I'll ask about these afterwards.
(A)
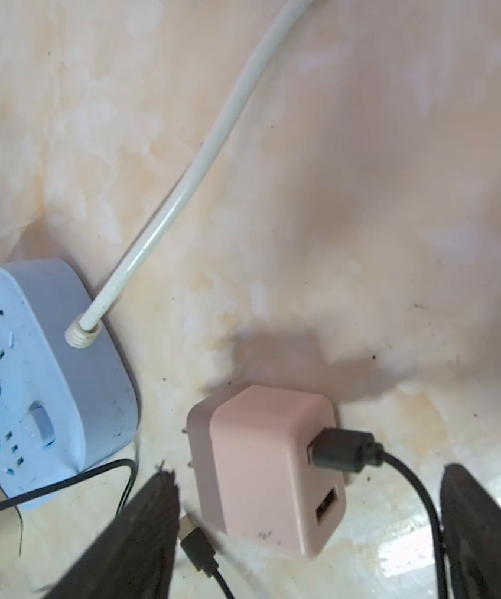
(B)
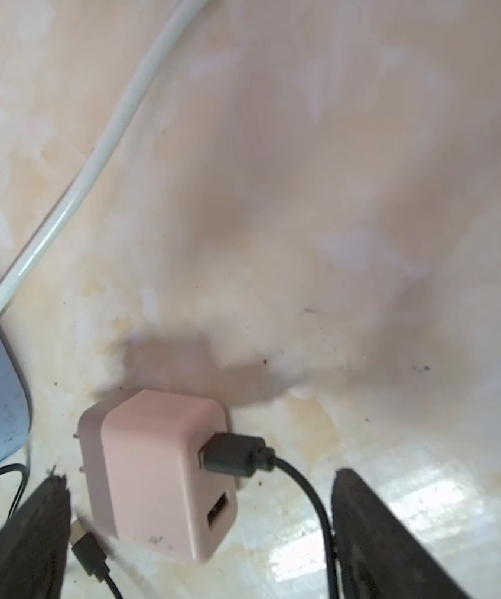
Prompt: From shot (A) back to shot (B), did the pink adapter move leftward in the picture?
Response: yes

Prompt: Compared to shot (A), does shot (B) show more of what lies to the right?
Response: yes

